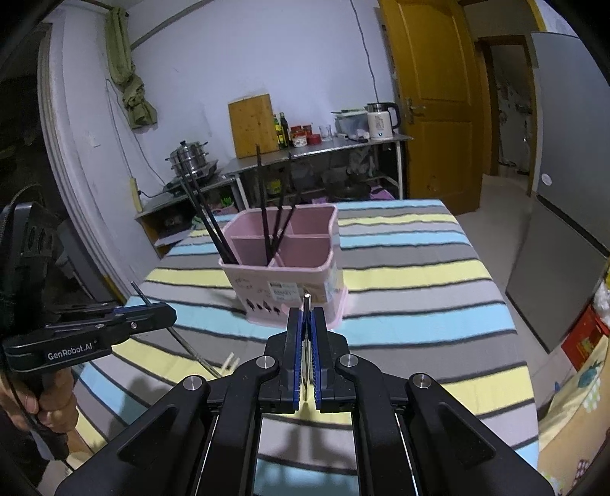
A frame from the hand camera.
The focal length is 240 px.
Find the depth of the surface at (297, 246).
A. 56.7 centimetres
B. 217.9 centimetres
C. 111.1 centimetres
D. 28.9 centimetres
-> D
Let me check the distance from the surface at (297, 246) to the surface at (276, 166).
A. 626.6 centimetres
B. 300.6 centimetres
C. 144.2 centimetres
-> C
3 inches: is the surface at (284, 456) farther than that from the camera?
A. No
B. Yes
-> B
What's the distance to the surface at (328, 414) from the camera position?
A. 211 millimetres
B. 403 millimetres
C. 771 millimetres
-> A
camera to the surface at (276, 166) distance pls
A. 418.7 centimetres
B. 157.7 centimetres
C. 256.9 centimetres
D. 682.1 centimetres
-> B
